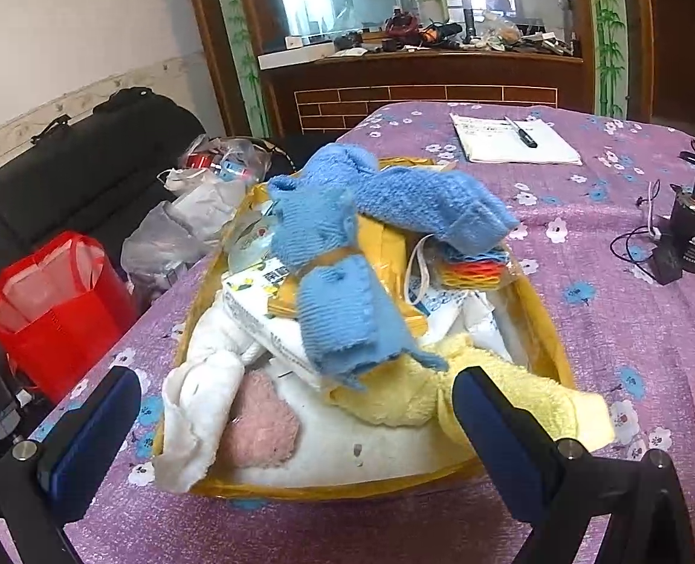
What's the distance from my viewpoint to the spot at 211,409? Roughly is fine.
6 in.
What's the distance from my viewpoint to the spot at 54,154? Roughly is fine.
32 in.
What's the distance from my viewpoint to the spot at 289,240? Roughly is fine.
6 in.
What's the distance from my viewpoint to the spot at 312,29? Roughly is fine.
52 in.
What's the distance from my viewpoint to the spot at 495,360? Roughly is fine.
6 in.
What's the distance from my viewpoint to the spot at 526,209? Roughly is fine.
12 in.
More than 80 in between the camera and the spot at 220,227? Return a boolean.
False
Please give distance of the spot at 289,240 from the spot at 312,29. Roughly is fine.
62 in.
